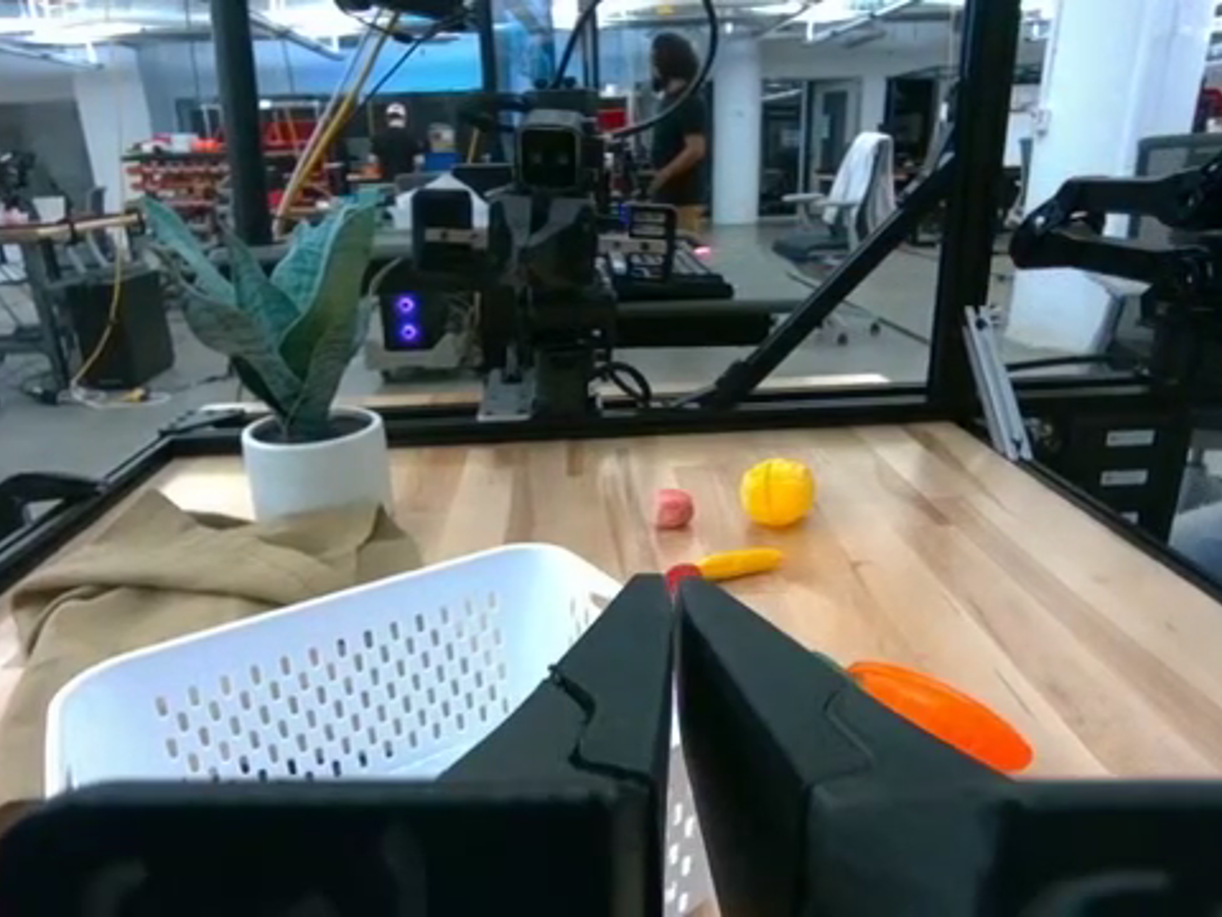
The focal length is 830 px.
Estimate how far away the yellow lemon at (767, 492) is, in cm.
53.8
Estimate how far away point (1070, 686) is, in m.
0.38
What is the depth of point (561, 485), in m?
0.63
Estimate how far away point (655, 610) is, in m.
0.09
